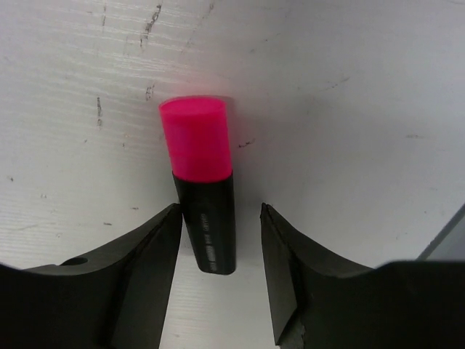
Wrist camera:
Determine whether the highlighter at (194, 121) is within 3.1 cm of the end-effector fingertips. Answer: no
